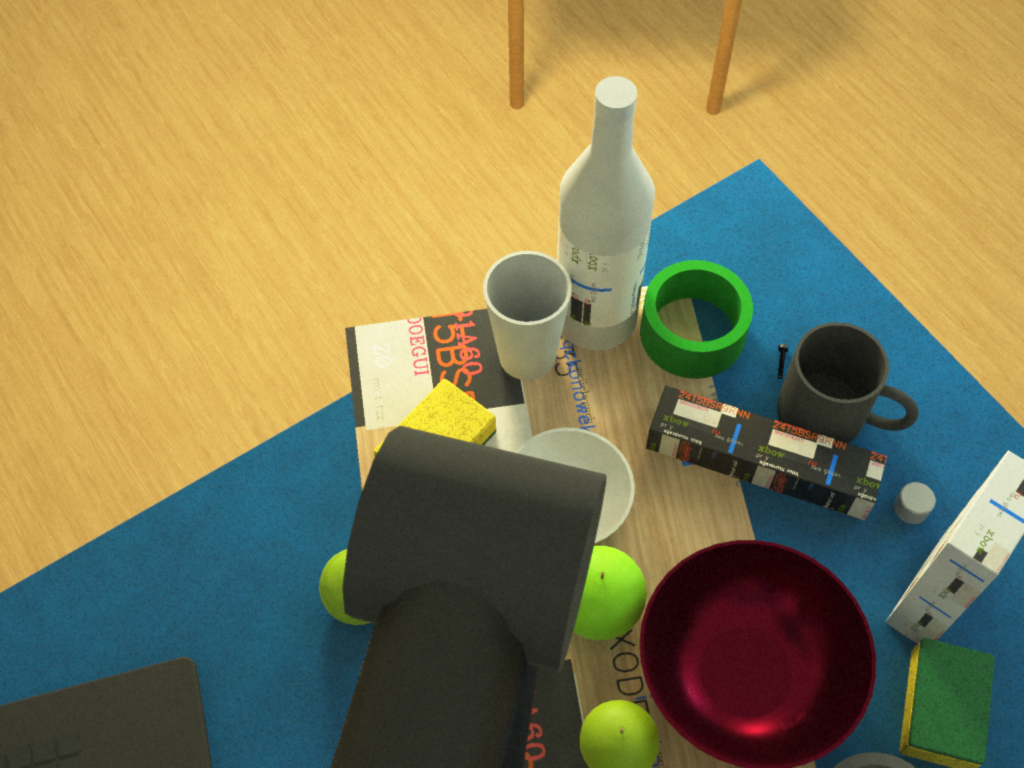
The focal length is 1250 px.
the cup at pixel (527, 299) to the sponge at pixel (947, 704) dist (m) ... 0.477
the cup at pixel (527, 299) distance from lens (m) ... 1.112
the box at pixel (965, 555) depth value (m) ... 0.864
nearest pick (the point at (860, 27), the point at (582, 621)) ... point at (582, 621)
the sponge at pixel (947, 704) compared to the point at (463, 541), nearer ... point at (463, 541)
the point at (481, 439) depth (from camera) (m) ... 1.084
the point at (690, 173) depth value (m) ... 2.352
